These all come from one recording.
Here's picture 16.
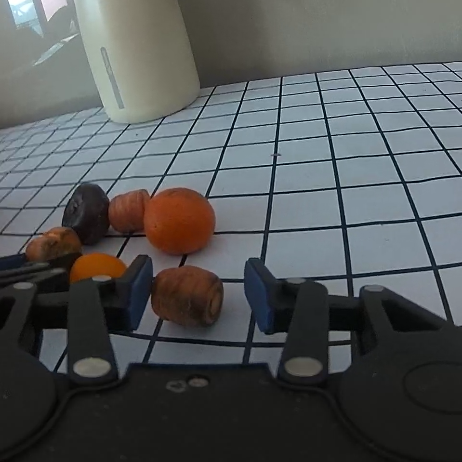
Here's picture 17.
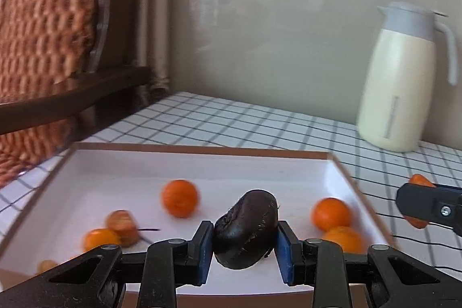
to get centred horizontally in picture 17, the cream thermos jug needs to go left.
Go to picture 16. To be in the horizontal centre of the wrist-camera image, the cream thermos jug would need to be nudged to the right.
